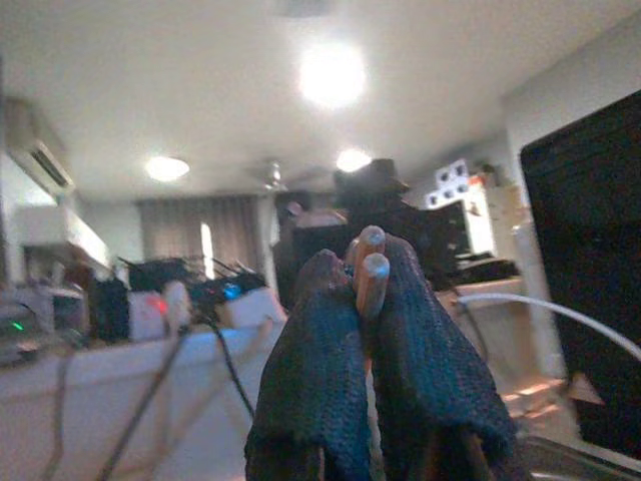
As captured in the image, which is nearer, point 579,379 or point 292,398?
point 292,398

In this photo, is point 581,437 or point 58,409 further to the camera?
point 581,437

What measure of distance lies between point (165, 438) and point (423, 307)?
0.521m

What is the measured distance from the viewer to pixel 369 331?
0.077 metres

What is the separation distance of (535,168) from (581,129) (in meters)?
0.084

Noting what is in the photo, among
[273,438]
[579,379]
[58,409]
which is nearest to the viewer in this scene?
[273,438]

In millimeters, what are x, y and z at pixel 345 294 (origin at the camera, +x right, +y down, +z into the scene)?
(4, 10, 78)

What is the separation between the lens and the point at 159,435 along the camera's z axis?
1.596 ft

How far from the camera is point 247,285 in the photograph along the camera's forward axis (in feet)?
1.792

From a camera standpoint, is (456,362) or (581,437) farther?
(581,437)

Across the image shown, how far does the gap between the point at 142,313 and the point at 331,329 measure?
21.62 inches

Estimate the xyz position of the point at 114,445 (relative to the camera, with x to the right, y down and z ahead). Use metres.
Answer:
(-0.246, 0.236, 0.467)

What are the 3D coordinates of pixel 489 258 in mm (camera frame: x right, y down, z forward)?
(334, 29, 810)

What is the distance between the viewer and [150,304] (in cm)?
55.4

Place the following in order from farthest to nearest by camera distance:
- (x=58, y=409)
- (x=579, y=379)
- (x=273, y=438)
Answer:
1. (x=579, y=379)
2. (x=58, y=409)
3. (x=273, y=438)

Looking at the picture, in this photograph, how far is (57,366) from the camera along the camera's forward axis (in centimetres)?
45.5

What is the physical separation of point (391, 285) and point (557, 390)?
66.2 cm

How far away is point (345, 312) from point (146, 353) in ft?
1.580

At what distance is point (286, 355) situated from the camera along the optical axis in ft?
0.215

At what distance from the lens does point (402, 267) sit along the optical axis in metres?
0.080

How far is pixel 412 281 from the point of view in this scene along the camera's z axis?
3.00 inches

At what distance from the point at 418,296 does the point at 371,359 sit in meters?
0.015

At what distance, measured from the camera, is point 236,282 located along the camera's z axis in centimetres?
56.0
